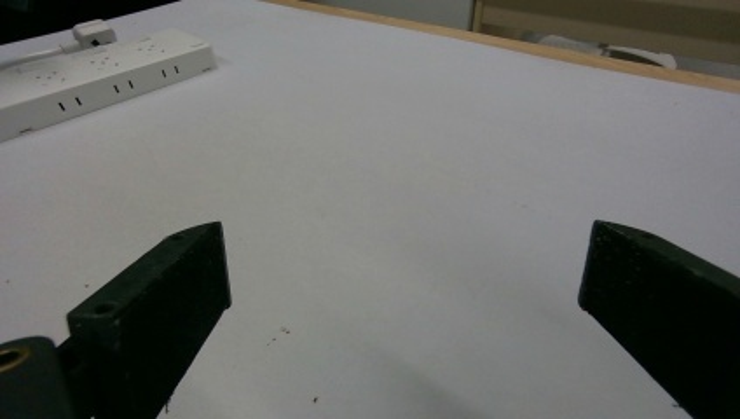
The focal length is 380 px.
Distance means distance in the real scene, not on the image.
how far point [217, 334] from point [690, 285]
about 16.4 cm
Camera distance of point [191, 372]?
about 15.3 cm
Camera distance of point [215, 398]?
about 14.5 cm
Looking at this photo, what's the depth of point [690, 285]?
about 6.8 cm
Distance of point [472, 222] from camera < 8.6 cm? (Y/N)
N
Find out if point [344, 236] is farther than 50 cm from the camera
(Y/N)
N
